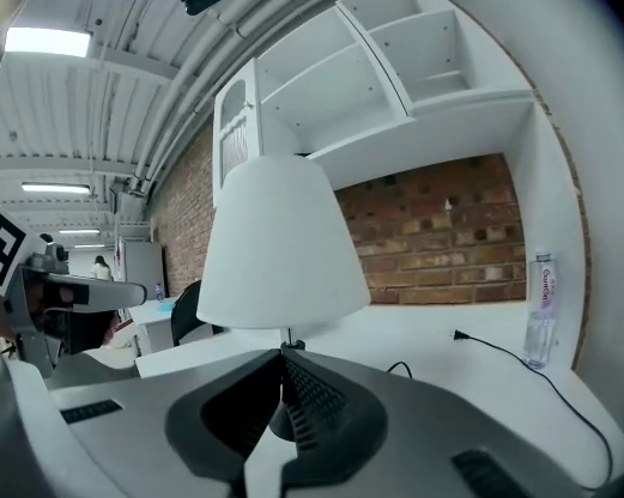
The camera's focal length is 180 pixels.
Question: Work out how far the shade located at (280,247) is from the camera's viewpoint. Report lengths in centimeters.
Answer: About 15 cm.

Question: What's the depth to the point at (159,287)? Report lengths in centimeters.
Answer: About 142 cm.

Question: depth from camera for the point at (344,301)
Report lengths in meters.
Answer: About 0.16 m.

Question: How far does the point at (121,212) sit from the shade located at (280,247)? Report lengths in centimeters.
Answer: About 488 cm.

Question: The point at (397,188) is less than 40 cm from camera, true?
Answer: No.

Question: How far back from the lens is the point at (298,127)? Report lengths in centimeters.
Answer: About 69 cm.

